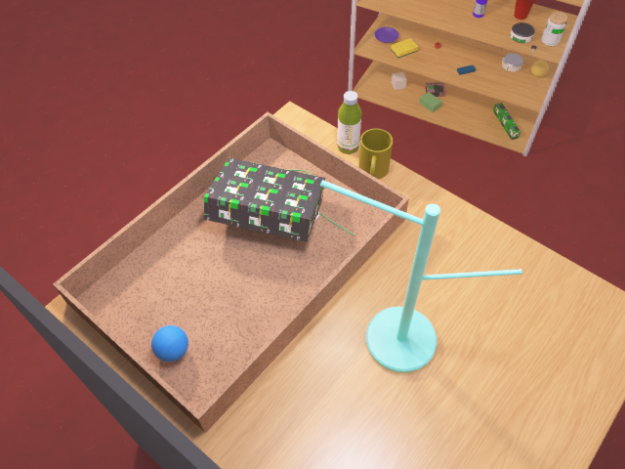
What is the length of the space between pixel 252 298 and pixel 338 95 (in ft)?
5.955

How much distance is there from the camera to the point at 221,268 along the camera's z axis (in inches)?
48.89

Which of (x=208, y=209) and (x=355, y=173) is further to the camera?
(x=355, y=173)

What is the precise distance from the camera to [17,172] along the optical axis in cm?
257.9

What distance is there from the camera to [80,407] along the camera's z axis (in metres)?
1.988

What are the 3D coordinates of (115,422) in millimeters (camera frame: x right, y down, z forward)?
(-640, 611, 1959)

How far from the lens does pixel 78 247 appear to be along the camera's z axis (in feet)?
7.718

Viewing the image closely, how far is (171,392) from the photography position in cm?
101.8

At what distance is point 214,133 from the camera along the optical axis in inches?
106.03

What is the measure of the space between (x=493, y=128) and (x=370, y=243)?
1.694 metres

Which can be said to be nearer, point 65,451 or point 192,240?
point 192,240

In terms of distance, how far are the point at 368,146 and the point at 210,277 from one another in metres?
0.469

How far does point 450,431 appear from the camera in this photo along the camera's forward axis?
1.048m

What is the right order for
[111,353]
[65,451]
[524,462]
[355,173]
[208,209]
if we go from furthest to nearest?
1. [65,451]
2. [355,173]
3. [208,209]
4. [111,353]
5. [524,462]

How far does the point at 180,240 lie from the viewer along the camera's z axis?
50.49 inches

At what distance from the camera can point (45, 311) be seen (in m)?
0.939

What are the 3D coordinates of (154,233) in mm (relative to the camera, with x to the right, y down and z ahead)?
(-339, -3, 1295)

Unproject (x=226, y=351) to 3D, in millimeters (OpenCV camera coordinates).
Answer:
(-163, 220, 1137)

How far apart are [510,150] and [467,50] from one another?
47.5cm

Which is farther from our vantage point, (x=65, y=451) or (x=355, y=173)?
(x=65, y=451)

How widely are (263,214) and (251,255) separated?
0.109 meters

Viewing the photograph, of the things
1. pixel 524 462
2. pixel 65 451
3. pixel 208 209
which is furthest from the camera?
pixel 65 451

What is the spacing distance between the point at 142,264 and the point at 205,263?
132mm
